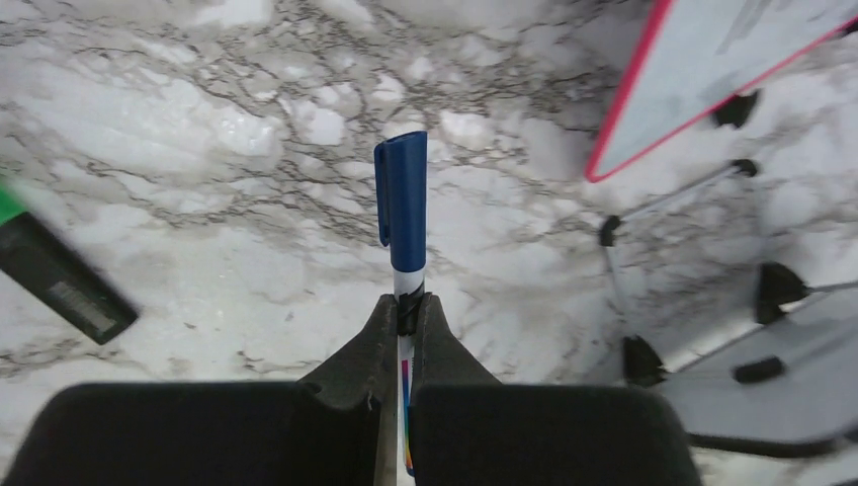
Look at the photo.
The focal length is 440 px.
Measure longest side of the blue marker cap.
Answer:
Approximately 4.0 centimeters
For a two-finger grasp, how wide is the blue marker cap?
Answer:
Approximately 1.3 centimeters
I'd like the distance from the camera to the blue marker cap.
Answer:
Approximately 11.6 centimeters
